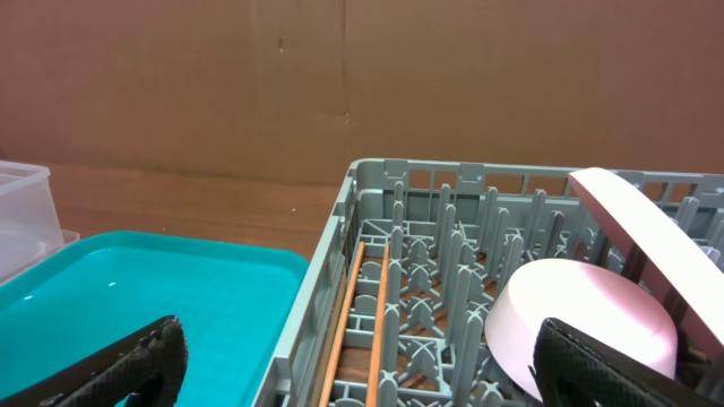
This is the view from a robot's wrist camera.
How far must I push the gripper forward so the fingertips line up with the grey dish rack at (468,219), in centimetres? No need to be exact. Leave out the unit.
36
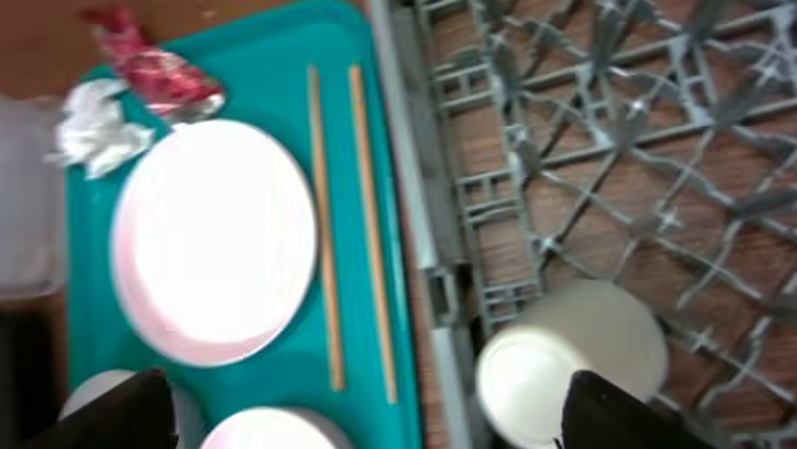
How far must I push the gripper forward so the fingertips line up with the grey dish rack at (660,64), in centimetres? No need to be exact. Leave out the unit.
25
